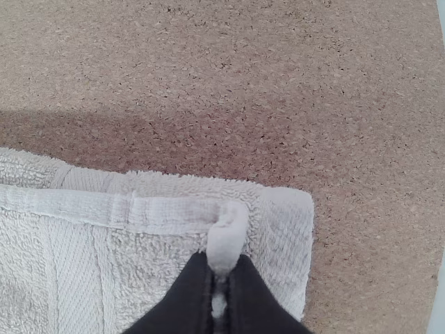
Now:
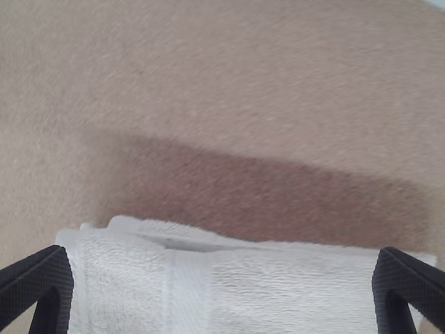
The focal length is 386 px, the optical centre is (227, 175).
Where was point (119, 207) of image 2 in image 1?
out of view
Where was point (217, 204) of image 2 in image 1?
out of view
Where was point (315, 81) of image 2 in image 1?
out of view
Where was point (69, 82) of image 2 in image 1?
out of view
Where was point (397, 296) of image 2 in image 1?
on the gripper
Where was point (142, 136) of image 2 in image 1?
out of view
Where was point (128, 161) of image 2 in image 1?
out of view
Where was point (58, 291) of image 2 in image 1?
on the gripper
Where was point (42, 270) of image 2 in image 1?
on the gripper
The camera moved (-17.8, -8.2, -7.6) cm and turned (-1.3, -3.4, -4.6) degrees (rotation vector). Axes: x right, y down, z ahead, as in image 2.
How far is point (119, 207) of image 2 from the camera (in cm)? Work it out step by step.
In image 1: out of view, so can't triangulate
Depth ≈ 23.2 cm
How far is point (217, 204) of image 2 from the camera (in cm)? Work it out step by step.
In image 1: out of view, so can't triangulate
Depth ≈ 22.9 cm
